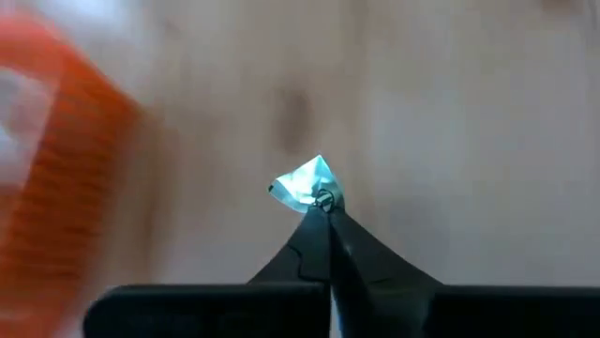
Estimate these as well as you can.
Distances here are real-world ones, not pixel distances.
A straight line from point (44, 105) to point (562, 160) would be 19.3 centimetres long.
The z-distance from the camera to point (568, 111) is 10.9 centimetres.
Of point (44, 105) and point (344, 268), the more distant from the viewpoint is point (44, 105).
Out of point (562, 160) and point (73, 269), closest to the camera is point (562, 160).
